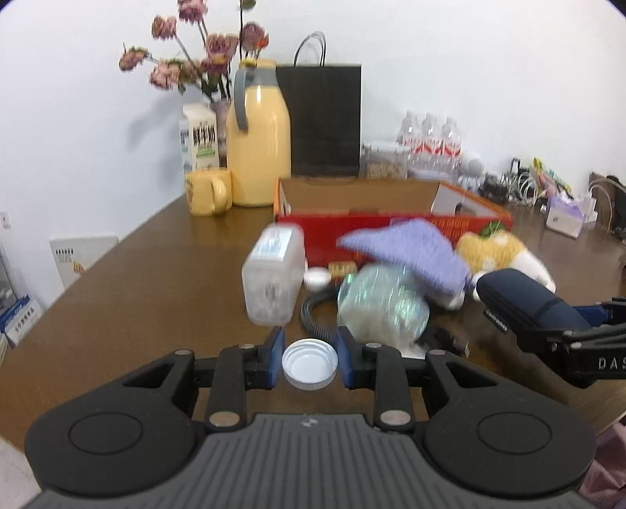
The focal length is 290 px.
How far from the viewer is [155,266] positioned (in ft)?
1.16

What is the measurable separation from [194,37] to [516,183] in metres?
1.08

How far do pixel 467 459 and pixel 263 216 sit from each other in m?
0.51

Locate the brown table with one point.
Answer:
(156, 297)

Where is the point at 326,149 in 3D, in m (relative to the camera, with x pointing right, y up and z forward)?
(0.037, 0.273, 0.678)

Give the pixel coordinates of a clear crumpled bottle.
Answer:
(381,307)

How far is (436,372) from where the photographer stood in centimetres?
8.0

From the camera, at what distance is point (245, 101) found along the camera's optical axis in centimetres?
50.3

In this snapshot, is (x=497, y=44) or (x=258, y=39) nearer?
(x=258, y=39)

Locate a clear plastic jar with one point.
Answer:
(274, 274)

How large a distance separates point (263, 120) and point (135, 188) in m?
0.56

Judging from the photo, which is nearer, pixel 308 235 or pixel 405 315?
pixel 405 315

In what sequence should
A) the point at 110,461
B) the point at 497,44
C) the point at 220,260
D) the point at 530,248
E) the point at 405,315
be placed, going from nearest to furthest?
the point at 110,461 → the point at 405,315 → the point at 220,260 → the point at 530,248 → the point at 497,44

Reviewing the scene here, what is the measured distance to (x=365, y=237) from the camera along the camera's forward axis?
10.05 inches

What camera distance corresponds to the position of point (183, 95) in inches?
27.34

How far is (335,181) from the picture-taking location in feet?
1.69

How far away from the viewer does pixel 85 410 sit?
49 millimetres

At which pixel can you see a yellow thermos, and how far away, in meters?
[258,137], 0.532 meters

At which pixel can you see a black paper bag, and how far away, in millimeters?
(324, 117), 645 millimeters

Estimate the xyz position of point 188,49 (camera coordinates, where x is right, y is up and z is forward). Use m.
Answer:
(-0.356, 0.615, 0.625)

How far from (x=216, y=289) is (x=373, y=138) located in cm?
65.9

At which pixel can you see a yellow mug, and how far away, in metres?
(207, 192), 0.519 metres

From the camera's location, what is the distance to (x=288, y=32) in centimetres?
62.3
